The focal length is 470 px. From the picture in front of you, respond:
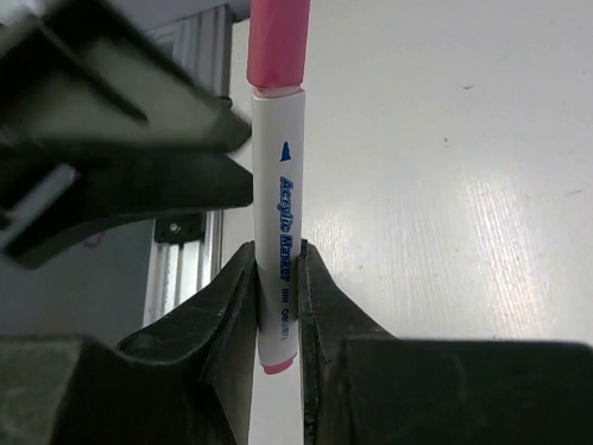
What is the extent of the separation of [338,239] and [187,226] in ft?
0.635

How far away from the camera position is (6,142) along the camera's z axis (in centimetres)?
14.2

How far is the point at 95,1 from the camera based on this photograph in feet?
0.507

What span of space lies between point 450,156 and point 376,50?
187 millimetres

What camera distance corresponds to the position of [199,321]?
8.7cm

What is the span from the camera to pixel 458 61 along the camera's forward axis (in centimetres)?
54.7

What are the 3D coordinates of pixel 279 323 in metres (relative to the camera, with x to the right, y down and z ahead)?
(-0.005, 0.029, 0.137)

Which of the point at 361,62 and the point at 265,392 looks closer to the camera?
the point at 265,392

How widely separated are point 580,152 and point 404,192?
0.581 ft

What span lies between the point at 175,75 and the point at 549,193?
0.421 metres

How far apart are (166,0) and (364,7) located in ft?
1.036

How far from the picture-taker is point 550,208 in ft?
1.483

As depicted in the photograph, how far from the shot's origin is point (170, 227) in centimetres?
58.6

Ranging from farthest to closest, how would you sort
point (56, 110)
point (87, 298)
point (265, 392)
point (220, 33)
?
point (220, 33) > point (87, 298) > point (265, 392) > point (56, 110)

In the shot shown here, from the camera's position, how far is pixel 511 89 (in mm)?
511

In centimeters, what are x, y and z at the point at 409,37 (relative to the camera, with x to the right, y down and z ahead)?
(14.5, -23.7, 58.6)

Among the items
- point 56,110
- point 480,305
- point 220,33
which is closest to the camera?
point 56,110

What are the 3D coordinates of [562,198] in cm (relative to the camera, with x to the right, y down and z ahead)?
(25.9, -2.4, 45.1)

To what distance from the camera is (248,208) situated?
577 mm

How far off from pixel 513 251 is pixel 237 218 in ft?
1.023

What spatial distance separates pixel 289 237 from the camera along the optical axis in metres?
0.122

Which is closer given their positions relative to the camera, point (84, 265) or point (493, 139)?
point (493, 139)

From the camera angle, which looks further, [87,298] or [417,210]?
[87,298]
